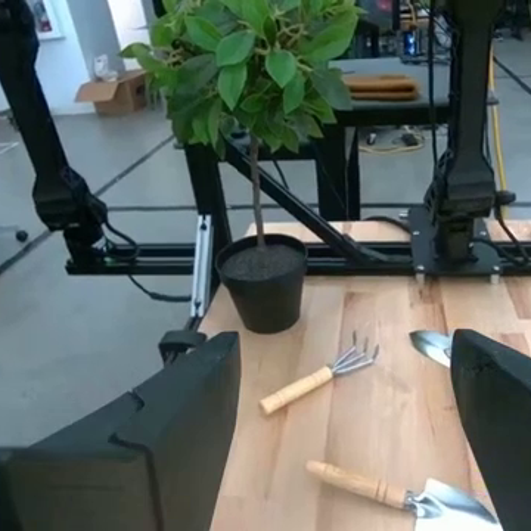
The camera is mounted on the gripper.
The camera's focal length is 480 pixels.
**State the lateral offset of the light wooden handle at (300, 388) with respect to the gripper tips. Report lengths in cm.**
left: 1.5

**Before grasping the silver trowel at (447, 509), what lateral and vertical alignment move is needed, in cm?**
right: 11.2 and down: 27.8

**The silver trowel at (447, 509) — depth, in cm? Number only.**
40.3

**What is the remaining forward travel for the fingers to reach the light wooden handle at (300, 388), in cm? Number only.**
35.6

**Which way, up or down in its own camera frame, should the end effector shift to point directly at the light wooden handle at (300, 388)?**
down

